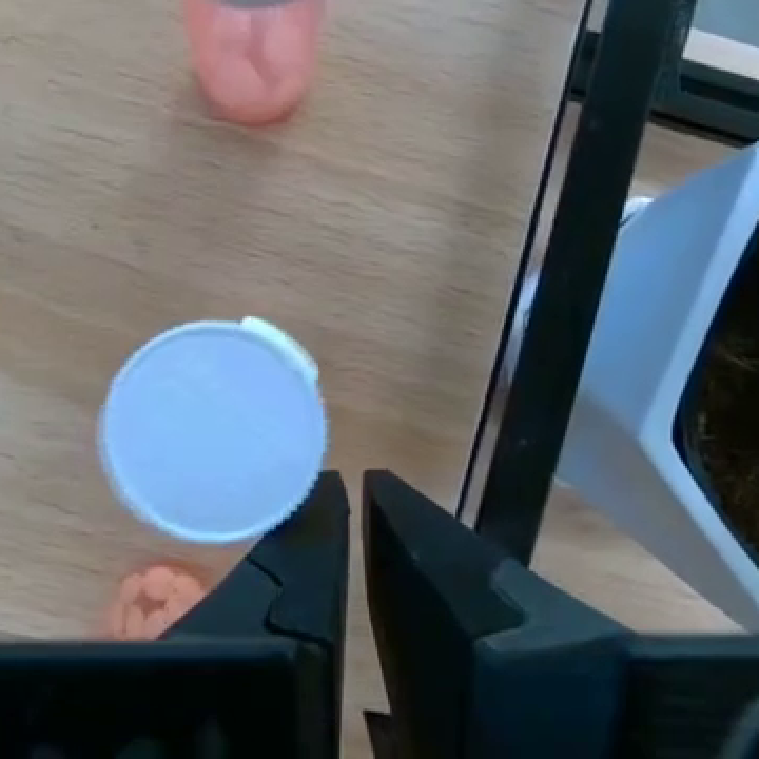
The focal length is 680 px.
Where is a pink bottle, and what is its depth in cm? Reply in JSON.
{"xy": [239, 87], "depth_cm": 12.8}
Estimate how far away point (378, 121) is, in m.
0.141
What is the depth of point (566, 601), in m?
0.064
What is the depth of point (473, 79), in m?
0.141
